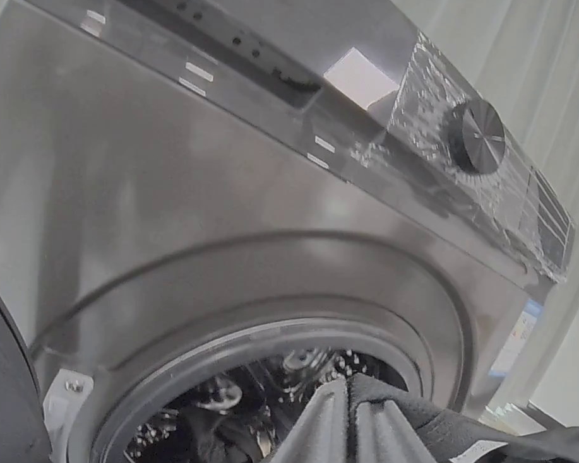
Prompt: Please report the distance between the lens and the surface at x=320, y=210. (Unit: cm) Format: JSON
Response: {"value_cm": 20.0}

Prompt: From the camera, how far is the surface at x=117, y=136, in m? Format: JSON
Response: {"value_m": 0.151}

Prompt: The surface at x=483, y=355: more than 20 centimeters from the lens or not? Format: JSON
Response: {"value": true}

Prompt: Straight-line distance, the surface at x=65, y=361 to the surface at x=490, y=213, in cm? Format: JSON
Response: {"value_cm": 33.1}

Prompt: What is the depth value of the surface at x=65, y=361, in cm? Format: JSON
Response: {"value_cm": 18.0}

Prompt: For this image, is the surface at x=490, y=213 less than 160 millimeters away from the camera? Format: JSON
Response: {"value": false}

